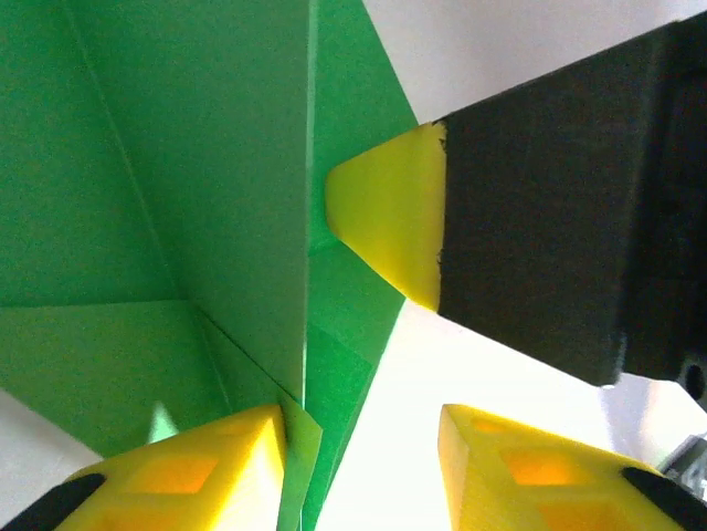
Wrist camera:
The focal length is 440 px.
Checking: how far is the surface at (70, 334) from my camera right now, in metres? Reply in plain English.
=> The camera sees the surface at (70, 334) at a depth of 0.090 metres.
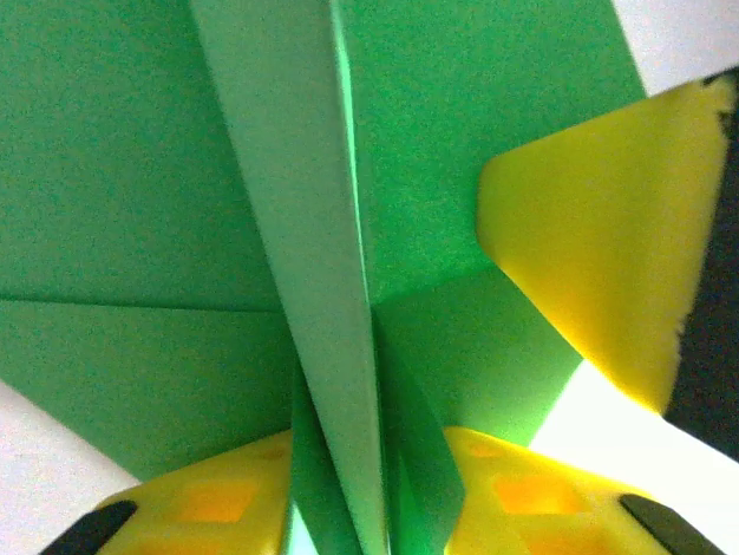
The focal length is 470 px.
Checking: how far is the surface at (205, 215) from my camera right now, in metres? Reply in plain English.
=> The camera sees the surface at (205, 215) at a depth of 0.078 metres.
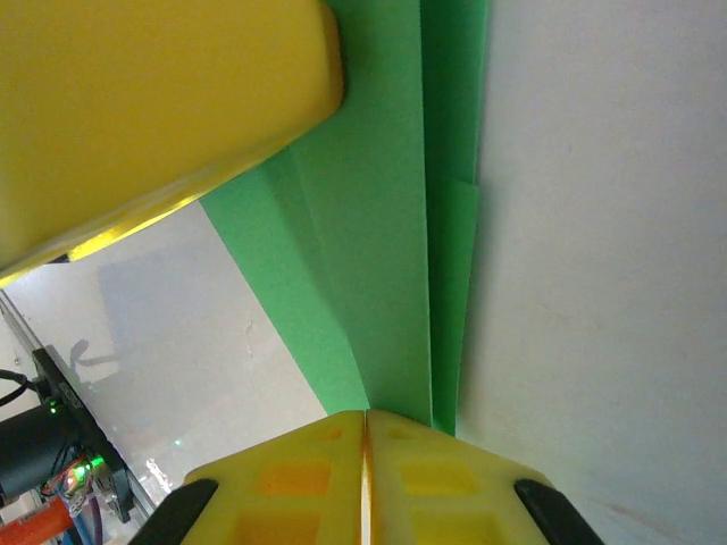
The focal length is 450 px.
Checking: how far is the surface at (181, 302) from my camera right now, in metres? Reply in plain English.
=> The camera sees the surface at (181, 302) at a depth of 0.159 metres.
